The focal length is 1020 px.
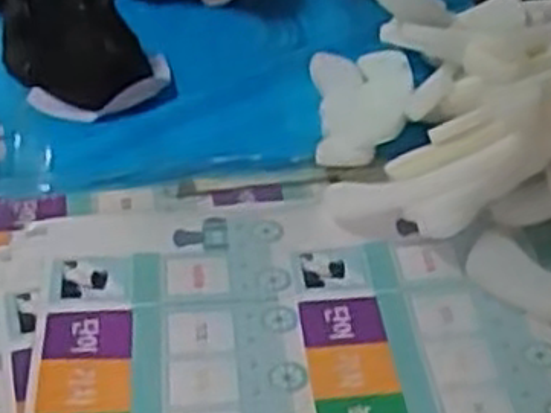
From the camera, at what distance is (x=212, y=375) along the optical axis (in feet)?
3.33

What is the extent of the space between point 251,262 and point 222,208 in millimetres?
129

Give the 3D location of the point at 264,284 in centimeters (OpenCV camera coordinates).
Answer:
(-1.1, 8.7, 113.1)

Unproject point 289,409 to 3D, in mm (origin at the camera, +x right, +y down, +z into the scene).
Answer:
(14, 196, 980)

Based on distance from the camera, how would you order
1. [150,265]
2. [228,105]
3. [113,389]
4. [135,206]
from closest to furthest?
[113,389] → [150,265] → [135,206] → [228,105]

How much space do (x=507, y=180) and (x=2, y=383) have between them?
0.62 metres

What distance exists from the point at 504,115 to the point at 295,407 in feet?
1.49

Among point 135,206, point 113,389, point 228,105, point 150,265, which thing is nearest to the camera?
point 113,389

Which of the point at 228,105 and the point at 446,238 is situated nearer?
the point at 446,238

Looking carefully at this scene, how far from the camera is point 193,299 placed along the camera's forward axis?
1.11 m

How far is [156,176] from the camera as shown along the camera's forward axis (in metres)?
1.31

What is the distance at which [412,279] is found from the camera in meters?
1.15

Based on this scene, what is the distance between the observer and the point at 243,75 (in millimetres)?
1502

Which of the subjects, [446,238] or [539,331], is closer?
[539,331]

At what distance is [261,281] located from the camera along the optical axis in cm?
113.4

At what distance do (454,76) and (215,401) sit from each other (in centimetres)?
58.2

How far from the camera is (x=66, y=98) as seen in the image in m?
1.46

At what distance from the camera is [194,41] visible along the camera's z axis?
5.914 feet

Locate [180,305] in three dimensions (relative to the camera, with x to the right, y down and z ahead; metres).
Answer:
(-0.101, 0.107, 1.102)

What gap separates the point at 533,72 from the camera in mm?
1196

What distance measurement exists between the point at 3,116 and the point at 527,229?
761mm

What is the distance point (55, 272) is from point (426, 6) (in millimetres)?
665
